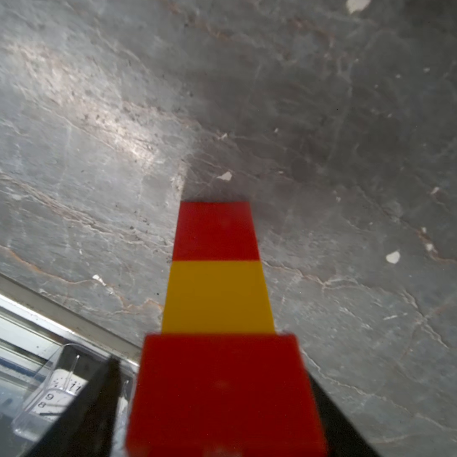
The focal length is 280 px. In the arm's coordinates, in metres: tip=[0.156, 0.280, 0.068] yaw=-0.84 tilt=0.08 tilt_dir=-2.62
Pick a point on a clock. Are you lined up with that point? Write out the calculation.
Clock: at (56, 392)
Spot straight below the gripper: (211, 254)
Gap right in the picture ≈ -0.098 m
Gap up in the picture ≈ -0.092 m
Picture right, in the arm's axes = (cos(yaw), sin(yaw)) = (cos(-0.84), sin(-0.84)) = (0.667, -0.745)
Picture up, in the arm's axes = (-sin(yaw), cos(yaw)) = (0.745, 0.667)
Move = gap right * picture right + gap up * picture up = -0.098 * (0.667, -0.745) + (-0.092) * (0.745, 0.667) = (-0.134, 0.012) m
Target = tip + move = (0.156, 0.280) + (-0.134, 0.012) = (0.022, 0.292) m
Distance to move = sqrt((-0.134)^2 + 0.012^2) = 0.135 m
Lined up (within 0.02 m)? 0.135 >= 0.02, so no
